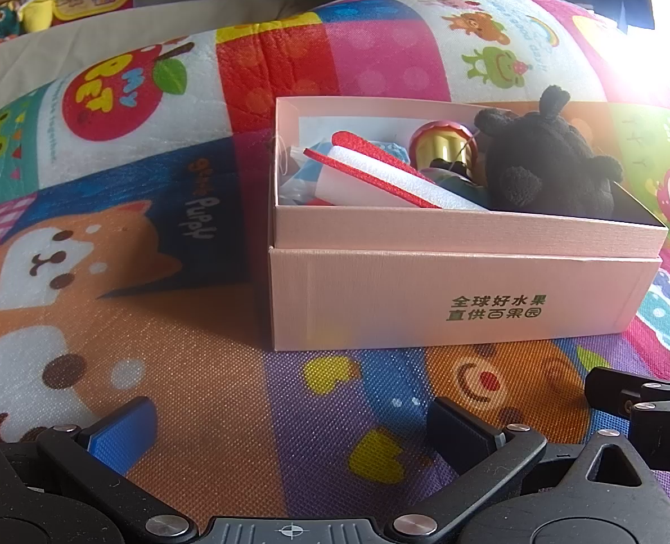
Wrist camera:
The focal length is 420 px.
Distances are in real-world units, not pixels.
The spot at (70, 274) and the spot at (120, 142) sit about 171 mm from each other.
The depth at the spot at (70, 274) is 216 mm.
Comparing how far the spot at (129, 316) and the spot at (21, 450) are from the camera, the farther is the spot at (129, 316).
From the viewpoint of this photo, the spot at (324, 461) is 134 mm away.
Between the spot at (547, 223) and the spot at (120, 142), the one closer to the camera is the spot at (547, 223).
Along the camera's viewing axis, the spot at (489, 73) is 349 mm out.
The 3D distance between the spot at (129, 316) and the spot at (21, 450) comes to 124 mm.
